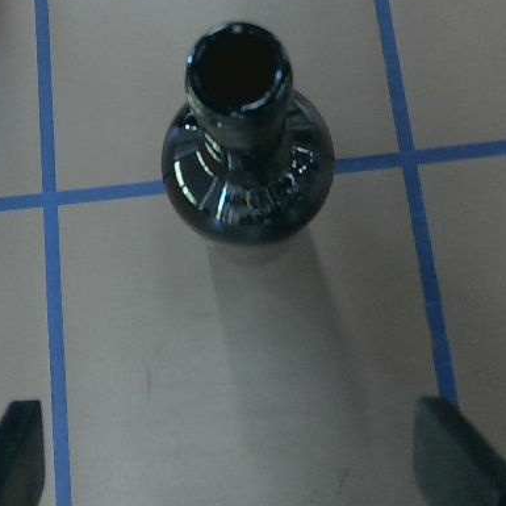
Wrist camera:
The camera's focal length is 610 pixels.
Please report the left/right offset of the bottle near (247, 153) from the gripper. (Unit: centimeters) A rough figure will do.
Right 1 cm.

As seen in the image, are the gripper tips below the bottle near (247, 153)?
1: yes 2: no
1

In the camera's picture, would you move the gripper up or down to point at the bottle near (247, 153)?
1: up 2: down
1

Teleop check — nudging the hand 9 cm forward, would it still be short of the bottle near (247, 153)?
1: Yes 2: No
2

